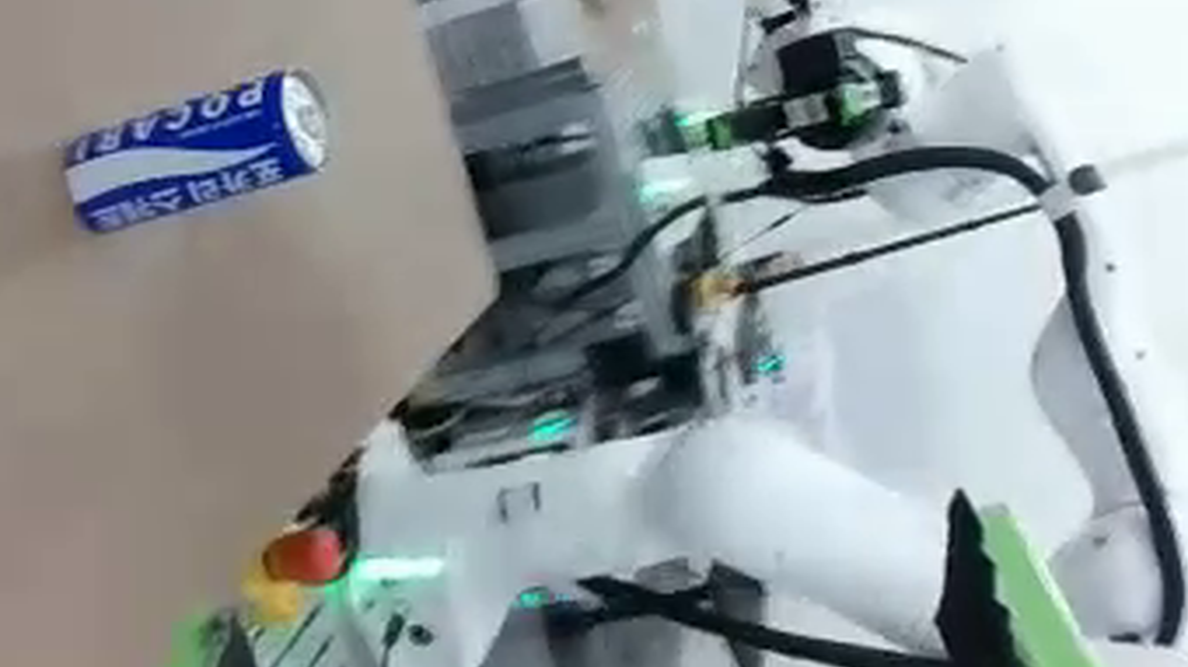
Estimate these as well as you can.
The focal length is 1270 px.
In camera coordinates, the blue can has a depth of 22.8 inches.
The breadth of the blue can is about 2.0 inches.
